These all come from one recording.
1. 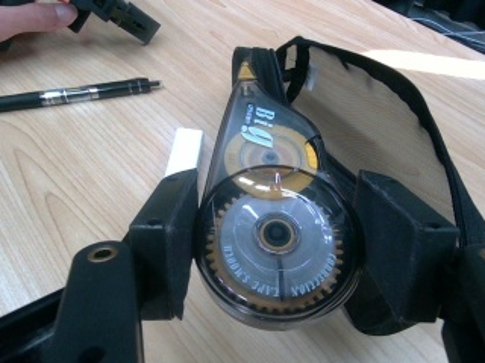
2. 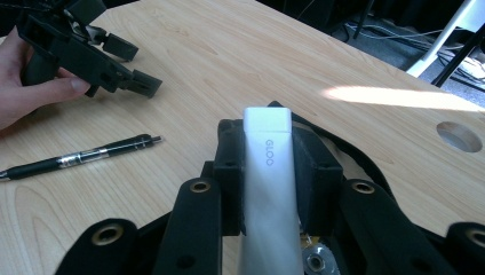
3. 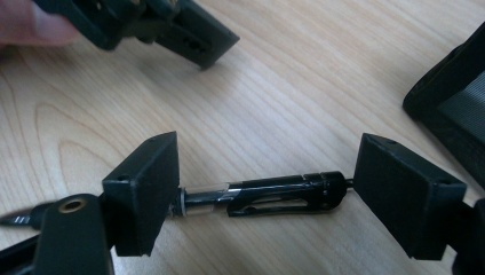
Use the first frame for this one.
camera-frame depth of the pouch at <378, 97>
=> 0.219 m
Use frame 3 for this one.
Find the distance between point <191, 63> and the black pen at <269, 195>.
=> 0.087 m
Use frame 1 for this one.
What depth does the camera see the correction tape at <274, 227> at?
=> 0.088 m
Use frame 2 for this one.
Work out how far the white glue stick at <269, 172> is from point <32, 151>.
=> 0.264 m
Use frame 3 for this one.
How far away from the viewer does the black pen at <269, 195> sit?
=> 0.104 m
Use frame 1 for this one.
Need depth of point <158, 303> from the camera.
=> 0.075 m
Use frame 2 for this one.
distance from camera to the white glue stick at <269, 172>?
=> 0.093 m
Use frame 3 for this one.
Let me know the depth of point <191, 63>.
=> 0.142 m
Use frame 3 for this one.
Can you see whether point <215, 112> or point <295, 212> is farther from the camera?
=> Point <215, 112>
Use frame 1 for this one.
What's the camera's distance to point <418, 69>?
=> 0.362 m
